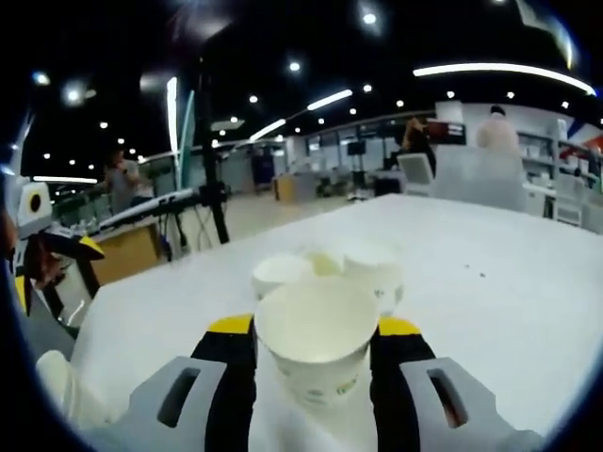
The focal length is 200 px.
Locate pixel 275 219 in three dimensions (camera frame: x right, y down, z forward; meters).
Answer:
(-0.684, -0.180, 3.821)

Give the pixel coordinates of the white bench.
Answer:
(490, 282)

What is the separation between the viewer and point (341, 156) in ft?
17.24

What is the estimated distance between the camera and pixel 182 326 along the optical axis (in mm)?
194

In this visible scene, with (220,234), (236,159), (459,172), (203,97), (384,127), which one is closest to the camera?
(203,97)

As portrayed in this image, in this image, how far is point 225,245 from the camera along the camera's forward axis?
0.47 metres

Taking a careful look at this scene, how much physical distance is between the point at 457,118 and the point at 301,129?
13.799ft

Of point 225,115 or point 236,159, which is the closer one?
point 225,115

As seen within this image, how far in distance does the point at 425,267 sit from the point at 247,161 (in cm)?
592.1

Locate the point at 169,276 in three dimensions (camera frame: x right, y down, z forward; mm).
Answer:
(-290, 96, 325)

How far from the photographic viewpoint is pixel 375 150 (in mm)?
5007

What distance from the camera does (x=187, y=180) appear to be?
0.40 meters

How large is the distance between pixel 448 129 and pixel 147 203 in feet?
9.90

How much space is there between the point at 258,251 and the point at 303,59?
359.2 centimetres

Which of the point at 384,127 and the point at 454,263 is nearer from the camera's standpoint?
the point at 454,263

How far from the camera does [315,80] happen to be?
327.7 centimetres

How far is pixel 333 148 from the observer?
5203 mm

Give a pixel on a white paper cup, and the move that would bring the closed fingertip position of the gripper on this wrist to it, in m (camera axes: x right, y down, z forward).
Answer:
(317, 341), offset (-0.008, -0.001, -0.042)

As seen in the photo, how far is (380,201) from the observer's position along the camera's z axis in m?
0.81
